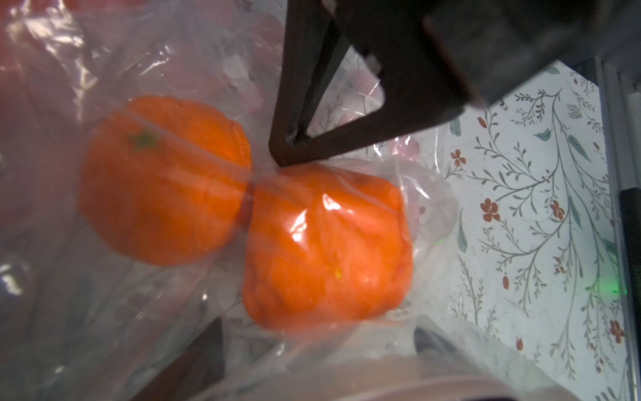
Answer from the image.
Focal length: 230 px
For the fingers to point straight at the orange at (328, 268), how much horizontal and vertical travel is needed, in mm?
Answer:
3 mm to the right, 30 mm up
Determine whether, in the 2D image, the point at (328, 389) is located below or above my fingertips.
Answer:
below
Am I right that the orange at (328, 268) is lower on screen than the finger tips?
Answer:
no
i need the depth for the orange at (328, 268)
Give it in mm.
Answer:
around 83 mm
